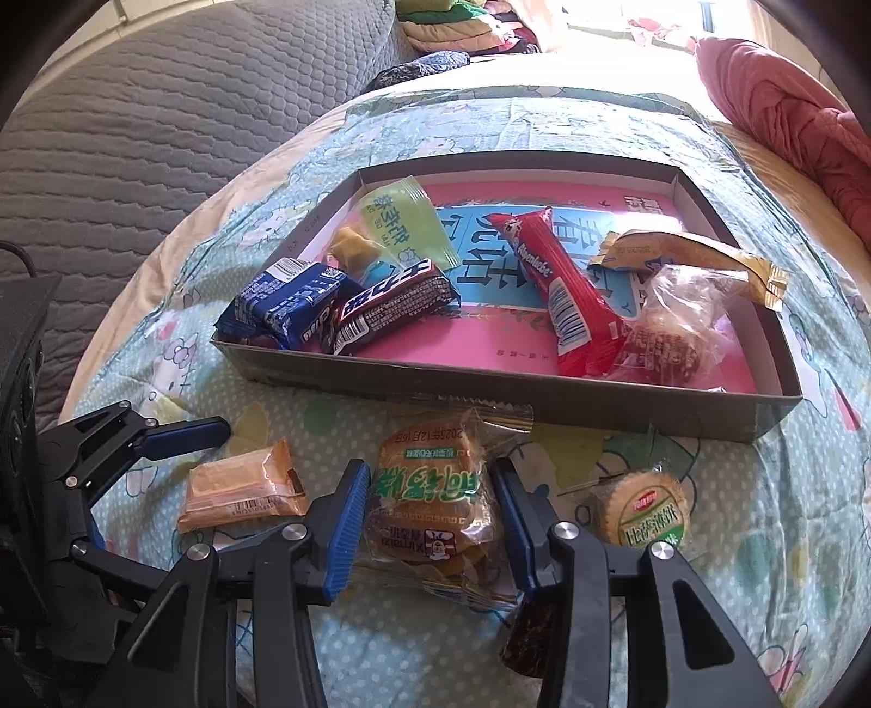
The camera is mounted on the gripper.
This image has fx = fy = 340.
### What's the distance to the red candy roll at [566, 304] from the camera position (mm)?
132 mm, roughly.

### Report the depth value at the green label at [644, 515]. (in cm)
Depth: 8.4 cm.

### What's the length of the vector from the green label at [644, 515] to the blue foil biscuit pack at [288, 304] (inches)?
Close to 7.1 in.

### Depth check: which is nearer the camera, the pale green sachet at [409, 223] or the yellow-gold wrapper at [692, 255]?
The yellow-gold wrapper is in front.

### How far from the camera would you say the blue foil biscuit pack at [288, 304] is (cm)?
Somewhere near 15.9 cm.

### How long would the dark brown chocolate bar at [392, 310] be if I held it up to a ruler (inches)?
2.6 in or so.

